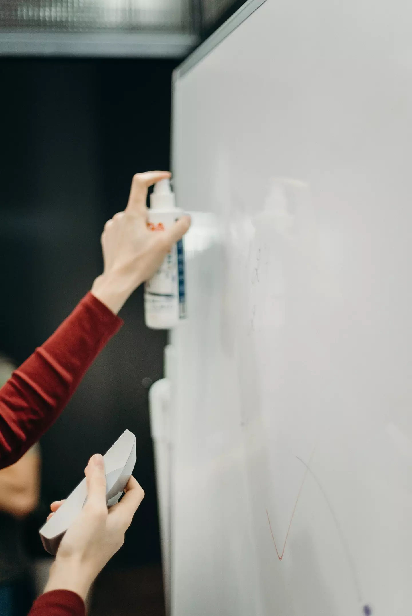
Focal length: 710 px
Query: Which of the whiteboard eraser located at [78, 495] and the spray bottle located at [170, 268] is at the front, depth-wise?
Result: The whiteboard eraser.
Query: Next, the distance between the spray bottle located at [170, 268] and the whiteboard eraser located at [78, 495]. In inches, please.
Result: Around 13.0 inches.
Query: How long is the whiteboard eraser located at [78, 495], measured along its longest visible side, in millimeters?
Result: Around 140 millimeters.
